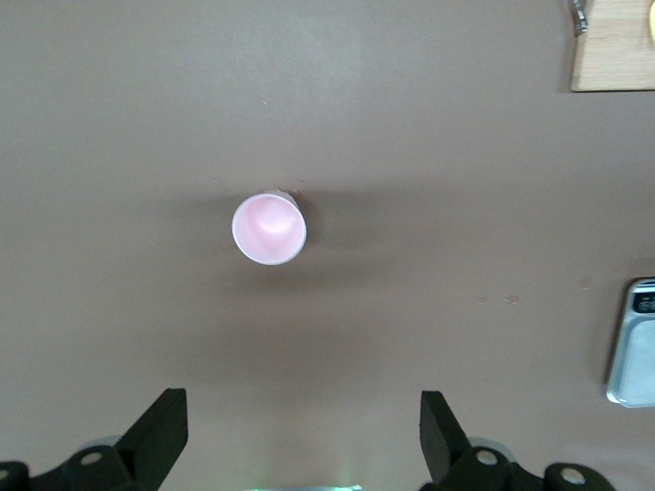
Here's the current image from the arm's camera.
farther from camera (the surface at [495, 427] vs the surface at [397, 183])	the surface at [495, 427]
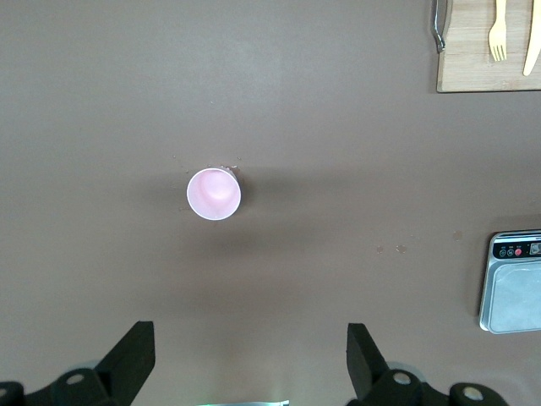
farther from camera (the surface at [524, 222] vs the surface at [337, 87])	the surface at [524, 222]
